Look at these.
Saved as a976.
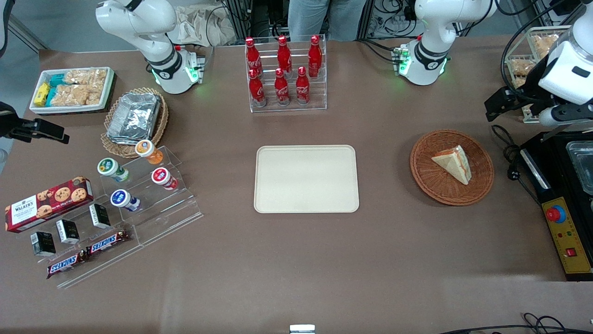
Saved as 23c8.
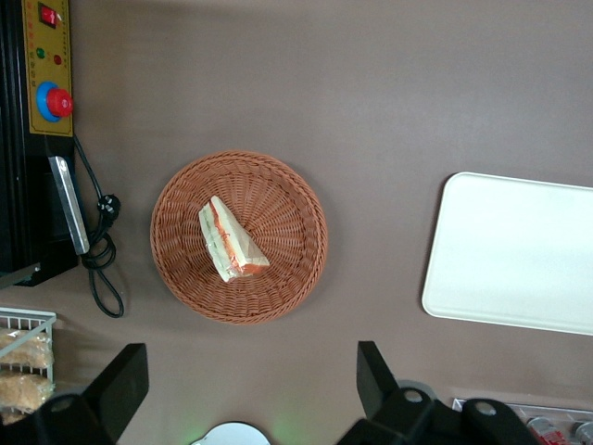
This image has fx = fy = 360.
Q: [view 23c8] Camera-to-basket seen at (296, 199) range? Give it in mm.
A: Around 601 mm
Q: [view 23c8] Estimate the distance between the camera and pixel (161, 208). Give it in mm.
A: Around 585 mm
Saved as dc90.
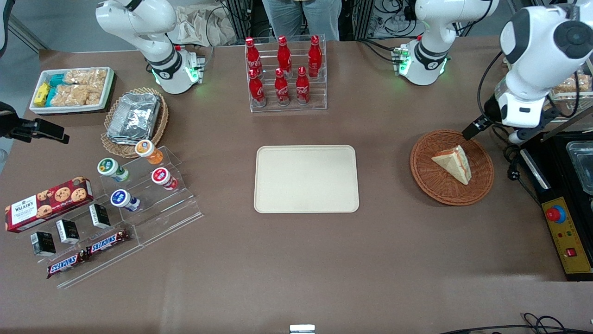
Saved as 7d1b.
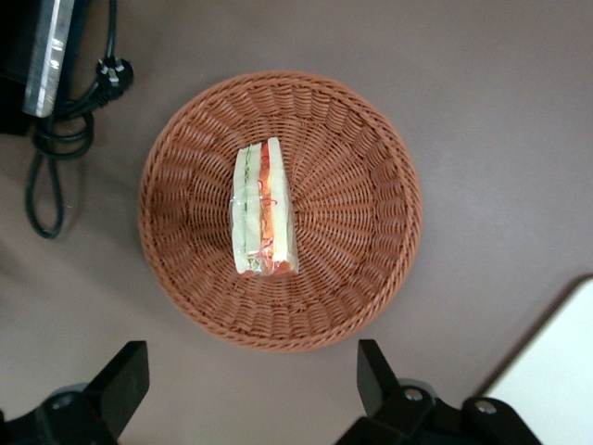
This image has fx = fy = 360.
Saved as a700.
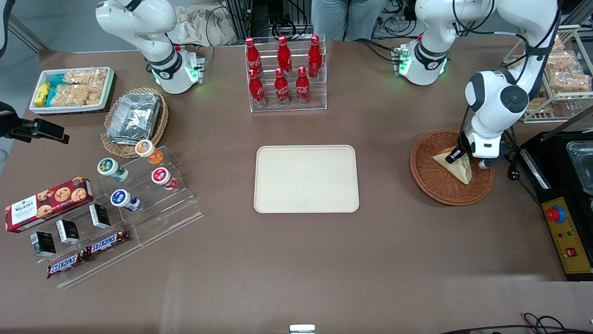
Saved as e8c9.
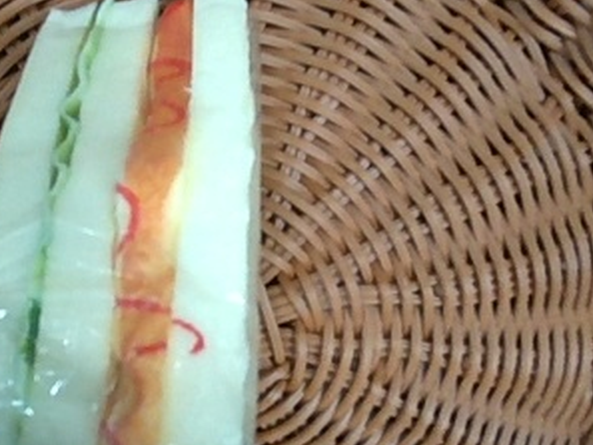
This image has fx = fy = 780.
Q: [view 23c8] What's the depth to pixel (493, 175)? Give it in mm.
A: Around 615 mm
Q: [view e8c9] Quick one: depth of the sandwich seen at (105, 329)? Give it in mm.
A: Around 121 mm
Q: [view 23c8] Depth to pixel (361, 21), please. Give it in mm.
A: Around 576 mm
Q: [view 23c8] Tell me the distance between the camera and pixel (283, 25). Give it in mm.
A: Around 580 mm
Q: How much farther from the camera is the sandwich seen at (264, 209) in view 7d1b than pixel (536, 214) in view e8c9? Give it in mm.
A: 122 mm
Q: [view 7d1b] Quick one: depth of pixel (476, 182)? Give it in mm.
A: Around 411 mm
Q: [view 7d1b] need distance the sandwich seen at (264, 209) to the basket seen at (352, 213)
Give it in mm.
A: Around 119 mm
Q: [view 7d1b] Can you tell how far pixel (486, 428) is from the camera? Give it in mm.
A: Around 90 mm
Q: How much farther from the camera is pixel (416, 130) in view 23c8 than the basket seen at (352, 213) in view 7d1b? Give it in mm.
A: 201 mm
